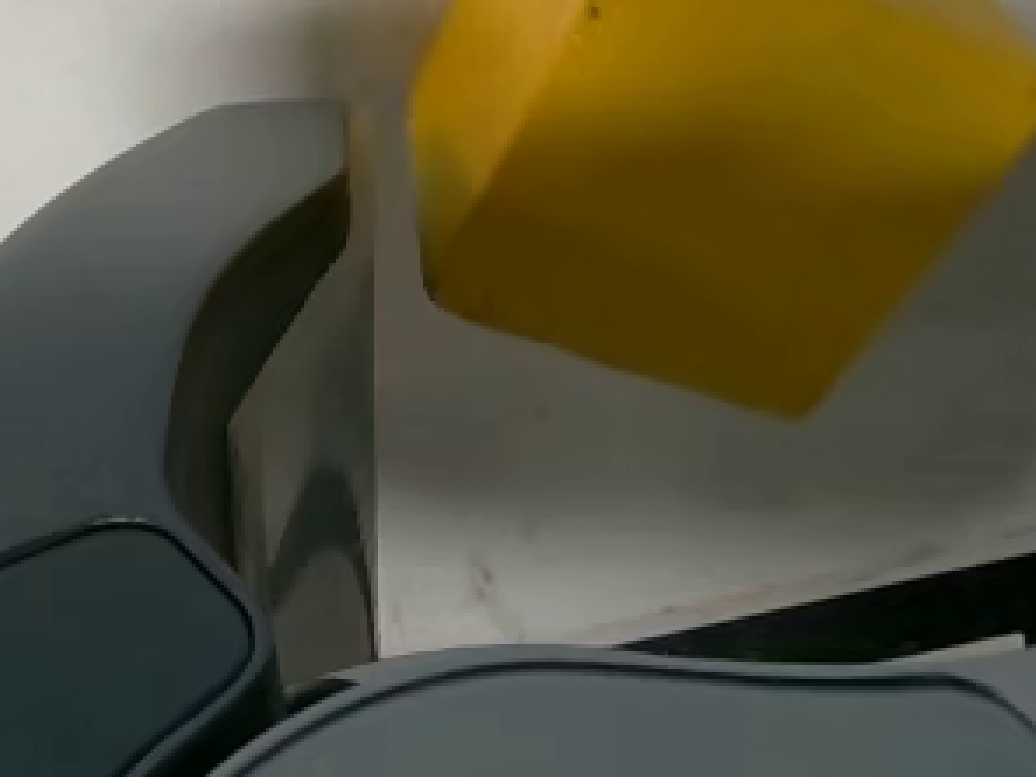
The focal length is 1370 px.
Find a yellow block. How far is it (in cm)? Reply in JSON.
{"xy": [719, 96], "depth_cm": 11.2}
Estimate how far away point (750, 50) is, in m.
0.11
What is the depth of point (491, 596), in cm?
20.5
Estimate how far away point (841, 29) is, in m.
0.11
